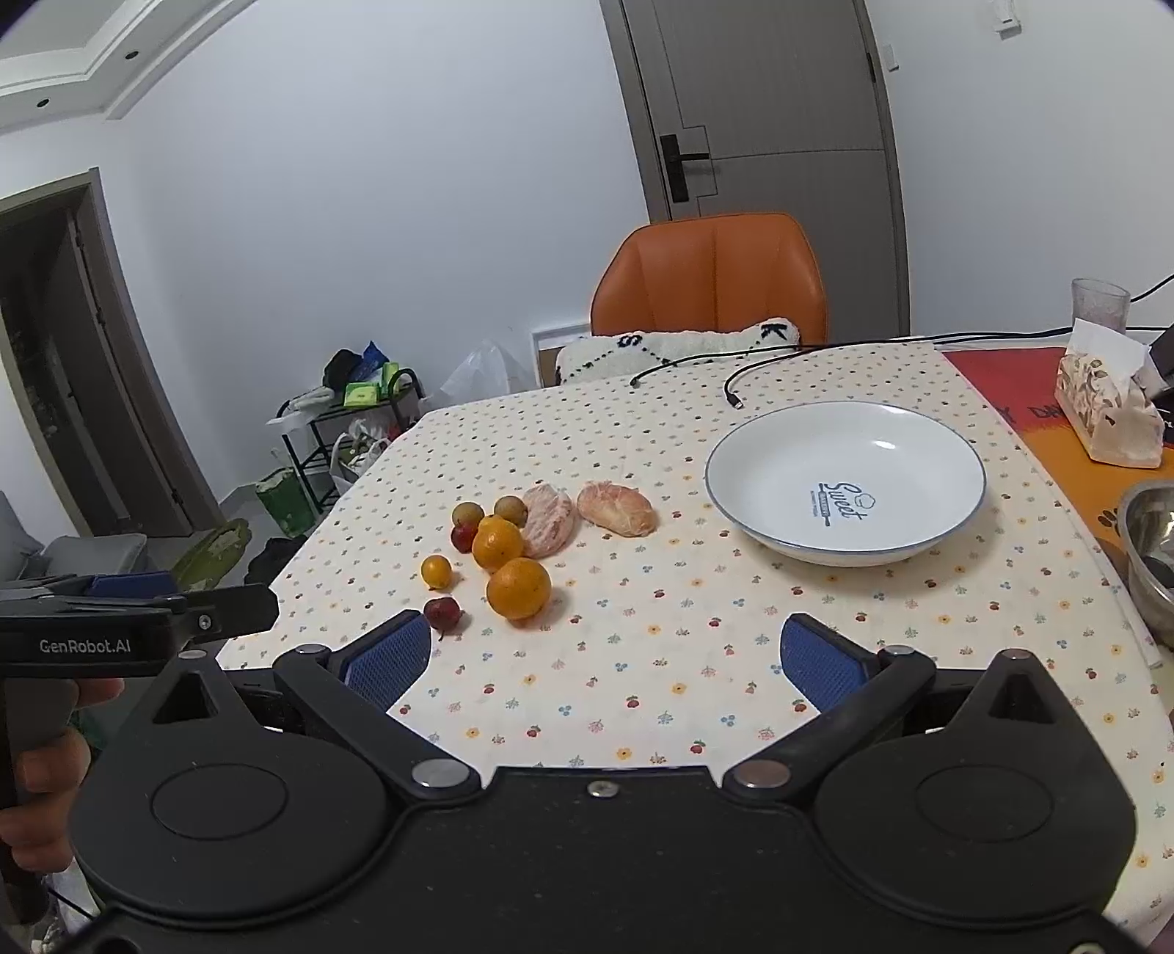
The width across the orange seen at 519,588 works out to 4.2 cm.
In this photo, of the orange seen at 519,588 and the bowl seen at 833,481, the more distant one is the bowl.
